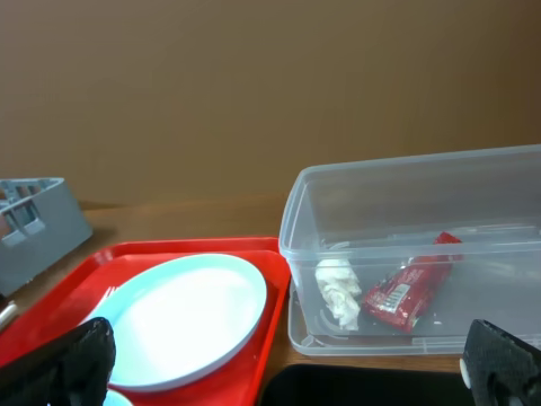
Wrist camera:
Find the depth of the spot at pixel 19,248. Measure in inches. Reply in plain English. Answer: The camera is separated from the spot at pixel 19,248 by 18.8in.
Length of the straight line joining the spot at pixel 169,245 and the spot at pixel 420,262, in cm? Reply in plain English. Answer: The distance separating the spot at pixel 169,245 and the spot at pixel 420,262 is roughly 35.7cm.
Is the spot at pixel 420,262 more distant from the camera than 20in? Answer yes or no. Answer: no
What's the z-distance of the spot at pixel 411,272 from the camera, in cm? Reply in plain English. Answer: The range from the camera to the spot at pixel 411,272 is 26.6cm.
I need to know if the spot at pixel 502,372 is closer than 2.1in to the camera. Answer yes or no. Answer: no
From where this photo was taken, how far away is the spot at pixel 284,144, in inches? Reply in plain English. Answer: The distance between the lens and the spot at pixel 284,144 is 23.7in.
